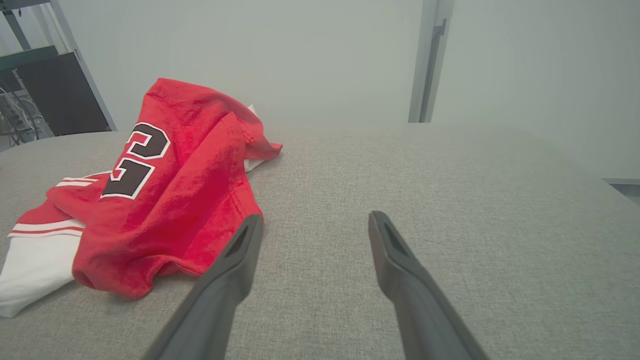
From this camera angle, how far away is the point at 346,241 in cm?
22.9

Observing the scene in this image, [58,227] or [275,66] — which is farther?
[275,66]

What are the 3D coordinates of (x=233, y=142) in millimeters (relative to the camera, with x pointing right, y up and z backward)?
(-94, 40, -287)

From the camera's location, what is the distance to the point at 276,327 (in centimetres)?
17.5

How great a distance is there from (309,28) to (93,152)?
0.550m

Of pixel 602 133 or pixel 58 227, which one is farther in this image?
pixel 602 133

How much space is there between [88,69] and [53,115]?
34.60 inches

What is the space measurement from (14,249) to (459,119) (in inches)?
35.75

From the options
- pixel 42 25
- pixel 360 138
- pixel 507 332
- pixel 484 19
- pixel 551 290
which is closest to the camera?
pixel 507 332

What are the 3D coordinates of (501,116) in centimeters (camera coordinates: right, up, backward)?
(50.2, 17.5, -75.5)

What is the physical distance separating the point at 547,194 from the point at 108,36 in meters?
1.053

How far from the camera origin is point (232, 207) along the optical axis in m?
0.249

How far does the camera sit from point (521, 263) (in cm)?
20.8

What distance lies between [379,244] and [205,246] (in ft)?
0.584

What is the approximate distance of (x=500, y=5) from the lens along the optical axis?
0.624 m

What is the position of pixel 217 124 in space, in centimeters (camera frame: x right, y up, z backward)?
(-11.7, 6.3, -30.2)

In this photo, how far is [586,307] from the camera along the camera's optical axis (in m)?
0.177

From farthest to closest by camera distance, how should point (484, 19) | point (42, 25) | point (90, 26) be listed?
point (42, 25)
point (90, 26)
point (484, 19)

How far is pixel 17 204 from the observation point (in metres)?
0.299

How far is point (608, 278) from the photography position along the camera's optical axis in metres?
0.195

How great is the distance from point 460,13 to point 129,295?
80.9cm

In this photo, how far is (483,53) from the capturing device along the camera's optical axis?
679 mm

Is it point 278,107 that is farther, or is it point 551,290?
point 278,107
